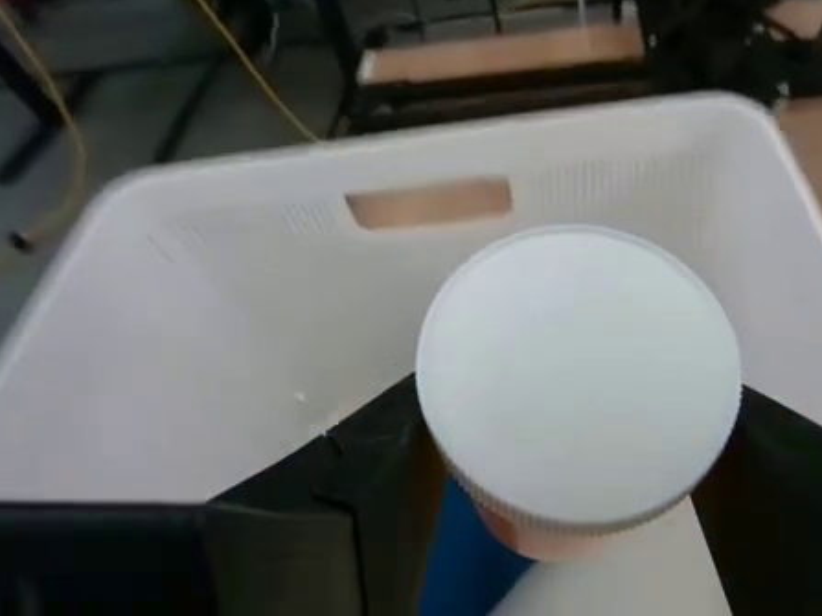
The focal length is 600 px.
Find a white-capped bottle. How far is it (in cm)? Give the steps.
Location: (578, 381)
Opposite edges: (516, 234), (645, 526)
Size in the image = √((645 - 516)² + (526 - 234)²) = 319 px
Actual size ≈ 4.5 cm
Depth = focal length × actual size / size in the image = 600 × 4.5 / 319 = 8.5 cm
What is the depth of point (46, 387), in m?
0.224
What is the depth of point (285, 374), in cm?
38.3
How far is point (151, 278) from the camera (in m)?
0.283
